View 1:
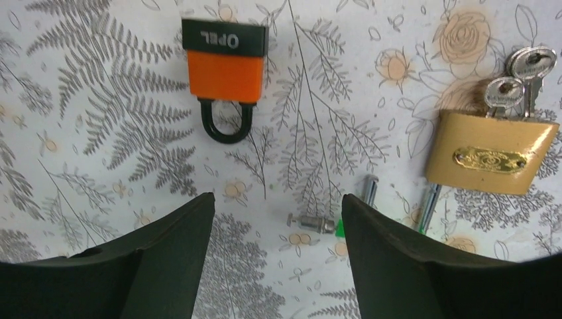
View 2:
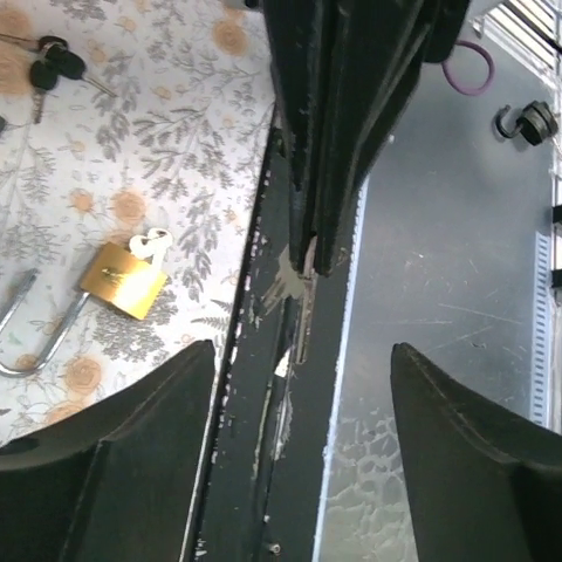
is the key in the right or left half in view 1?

right

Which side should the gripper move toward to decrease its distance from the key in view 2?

left

